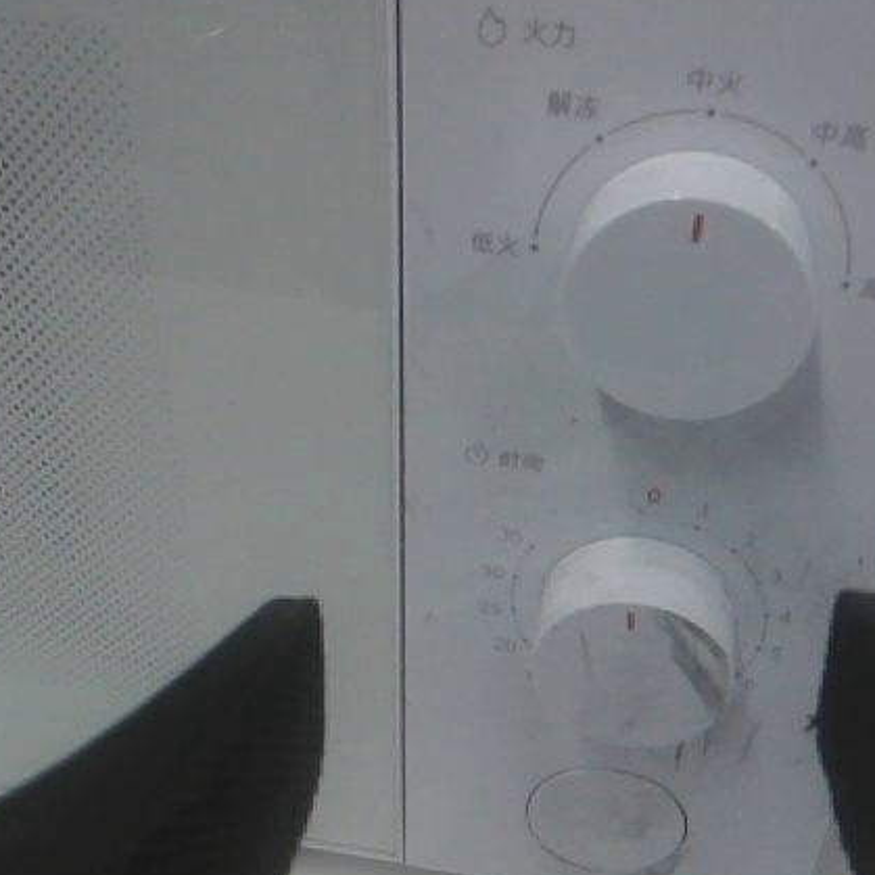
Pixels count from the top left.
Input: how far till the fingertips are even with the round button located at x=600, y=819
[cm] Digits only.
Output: 8.5
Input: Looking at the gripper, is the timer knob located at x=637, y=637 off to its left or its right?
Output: right
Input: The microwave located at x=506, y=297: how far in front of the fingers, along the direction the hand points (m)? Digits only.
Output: 0.064
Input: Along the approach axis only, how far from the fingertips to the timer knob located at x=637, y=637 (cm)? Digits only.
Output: 5.4
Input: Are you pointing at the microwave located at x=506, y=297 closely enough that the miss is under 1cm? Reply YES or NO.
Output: NO.
